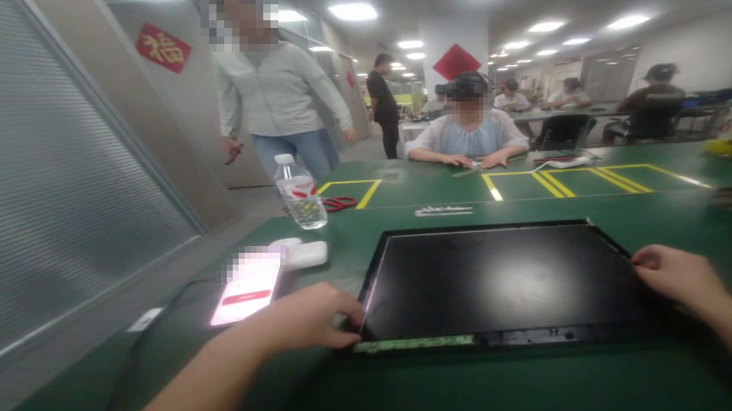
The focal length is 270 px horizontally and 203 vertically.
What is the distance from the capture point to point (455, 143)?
1179 mm

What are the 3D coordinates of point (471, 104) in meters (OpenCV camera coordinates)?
(0.424, -0.562, 1.008)

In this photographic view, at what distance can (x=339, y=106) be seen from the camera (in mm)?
1515

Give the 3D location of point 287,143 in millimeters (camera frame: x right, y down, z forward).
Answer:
(-438, -493, 1773)

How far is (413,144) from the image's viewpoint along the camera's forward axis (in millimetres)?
1256

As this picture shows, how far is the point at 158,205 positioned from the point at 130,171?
0.28 meters

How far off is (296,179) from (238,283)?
0.27 meters

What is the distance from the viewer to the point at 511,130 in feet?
3.66

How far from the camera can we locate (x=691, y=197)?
48.4 centimetres

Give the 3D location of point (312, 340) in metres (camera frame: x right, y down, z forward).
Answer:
(-0.049, 0.183, 0.311)

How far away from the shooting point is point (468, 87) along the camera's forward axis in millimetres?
996

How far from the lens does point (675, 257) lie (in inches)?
9.78

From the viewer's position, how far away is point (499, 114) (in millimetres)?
1097

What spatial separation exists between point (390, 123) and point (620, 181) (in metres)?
2.74

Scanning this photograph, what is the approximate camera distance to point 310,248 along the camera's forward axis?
0.57 m
